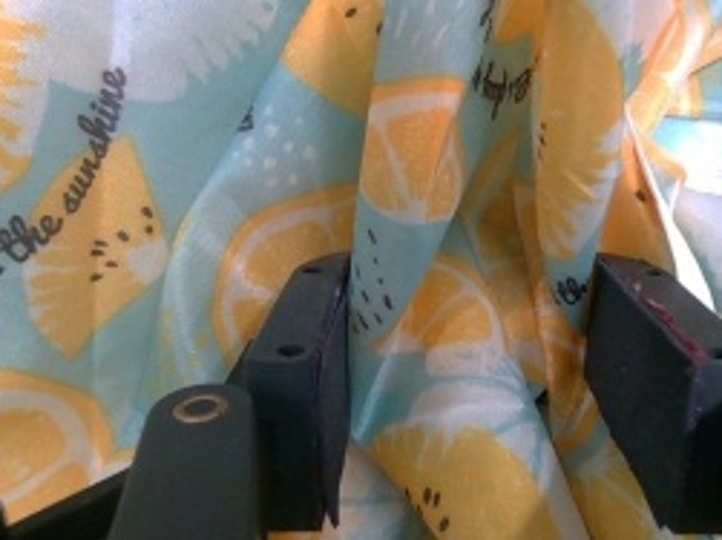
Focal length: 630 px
Prompt: What depth would a depth sensor at the camera report for the spot at (260,145)?
(A) 0.212 meters (B) 0.101 meters
Response: B

Prompt: Quick check: how far is the spot at (378,236) from the spot at (507,305)?
(A) 0.025 meters (B) 0.013 meters
Response: A

Prompt: Depth reading at the spot at (582,429)?
(A) 0.024 meters (B) 0.038 meters (C) 0.060 meters (D) 0.094 meters
Response: D

Prompt: Estimate depth: the spot at (217,429).
(A) 0.065 meters (B) 0.135 meters
Response: A

Prompt: distance from camera to the spot at (378,236)?
(A) 0.161 meters (B) 0.087 meters
Response: B

Prompt: Find the distance between the spot at (628,348) and the camera.
(A) 0.082 meters (B) 0.150 meters (C) 0.045 meters
Response: A

Prompt: Give me the range from the camera to the spot at (507,305).
(A) 0.324 meters (B) 0.097 meters (C) 0.592 meters (D) 0.177 meters
Response: B

